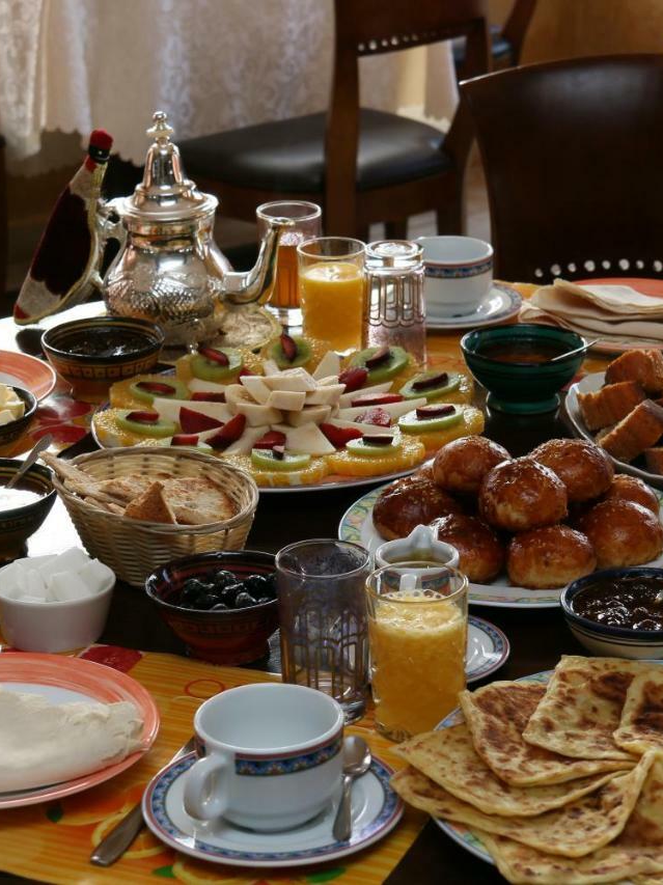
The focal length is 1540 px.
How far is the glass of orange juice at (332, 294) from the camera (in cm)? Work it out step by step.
Edges: (332, 236), (336, 351)
Physical size across the view ≈ 15.5 cm
Size in pixels = √((336 − 332)² + (351 − 236)²) = 115 px
Distance from the camera = focal length × physical size / size in pixels = 1540 × 15.5 / 115 = 207.6 cm
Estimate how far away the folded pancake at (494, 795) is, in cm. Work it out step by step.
Edges: (394, 748), (626, 769)
Physical size across the view ≈ 16.0 cm
Size in pixels = √((626 − 394)² + (769 − 748)²) = 233 px
Distance from the camera = focal length × physical size / size in pixels = 1540 × 16.0 / 233 = 105.8 cm
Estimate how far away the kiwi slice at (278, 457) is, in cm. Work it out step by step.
Edges: (251, 459), (312, 459)
Physical size across the view ≈ 6.5 cm
Size in pixels = 312 − 251 = 61 px
Distance from the camera = focal length × physical size / size in pixels = 1540 × 6.5 / 61 = 164.1 cm
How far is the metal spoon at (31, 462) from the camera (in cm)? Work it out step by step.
Edges: (48, 437), (8, 487)
Physical size across the view ≈ 6.5 cm
Size in pixels = √((48 − 8)² + (487 − 437)²) = 64 px
Distance from the camera = focal length × physical size / size in pixels = 1540 × 6.5 / 64 = 156.4 cm
